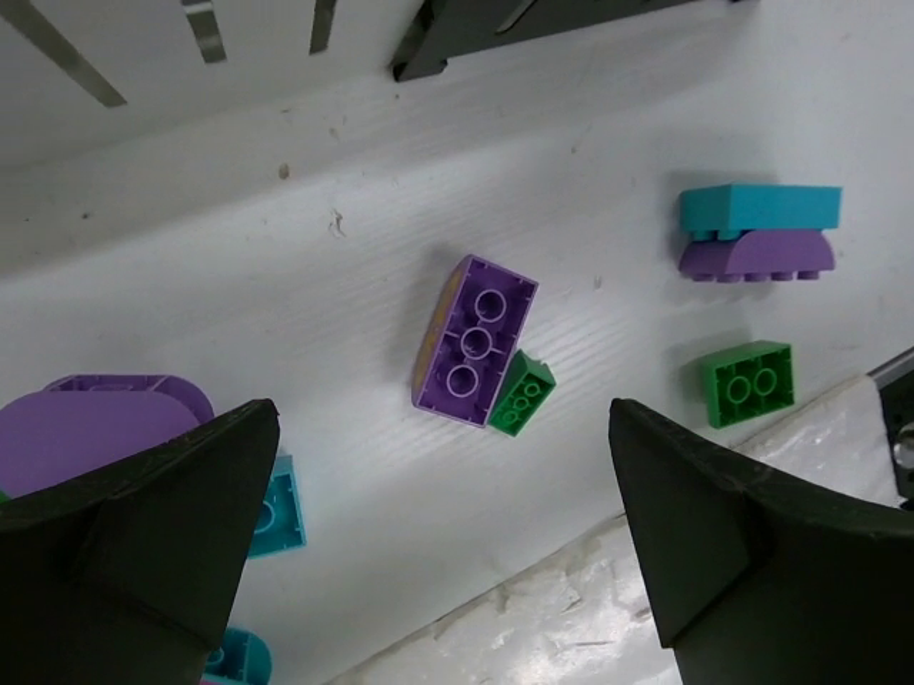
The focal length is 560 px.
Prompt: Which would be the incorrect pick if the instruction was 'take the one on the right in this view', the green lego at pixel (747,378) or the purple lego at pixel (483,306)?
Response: the purple lego

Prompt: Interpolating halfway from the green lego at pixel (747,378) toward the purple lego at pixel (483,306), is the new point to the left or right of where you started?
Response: left

